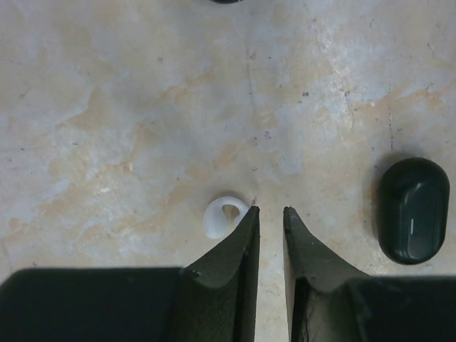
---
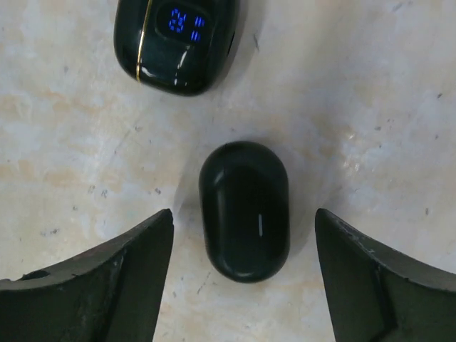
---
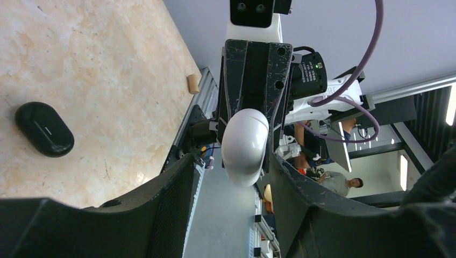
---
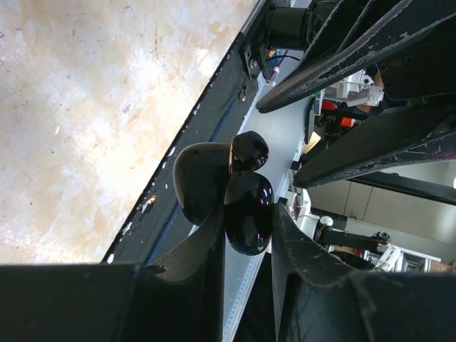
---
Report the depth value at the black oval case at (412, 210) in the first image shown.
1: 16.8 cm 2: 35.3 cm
1
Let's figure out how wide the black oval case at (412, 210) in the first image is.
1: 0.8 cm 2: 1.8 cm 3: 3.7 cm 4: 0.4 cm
3
